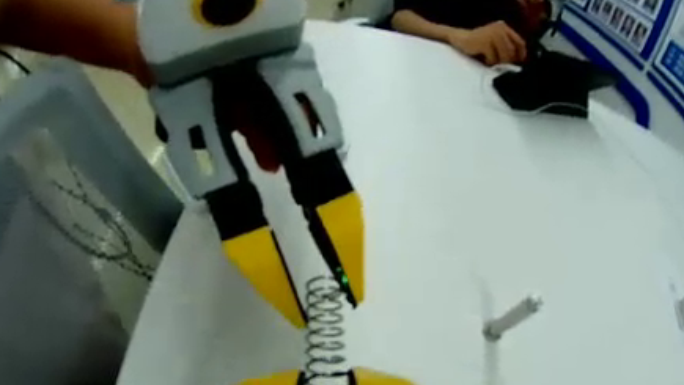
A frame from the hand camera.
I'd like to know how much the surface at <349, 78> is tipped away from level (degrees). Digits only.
0
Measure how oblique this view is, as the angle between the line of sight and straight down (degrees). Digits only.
42
